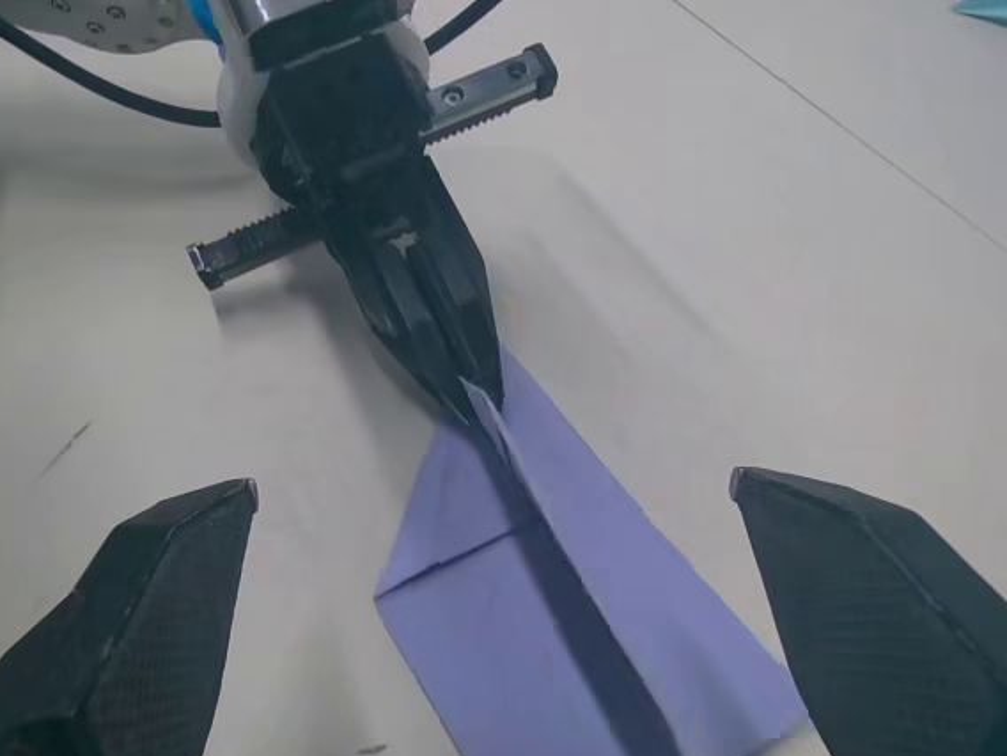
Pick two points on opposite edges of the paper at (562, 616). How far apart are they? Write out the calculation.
Physical size ≈ 7.8 cm
Edges: (442, 721), (659, 532)
Size in the image = √((659 - 442)² + (721 - 532)²) = 288 px
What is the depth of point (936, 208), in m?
0.30
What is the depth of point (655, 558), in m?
0.19
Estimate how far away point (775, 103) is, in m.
0.35
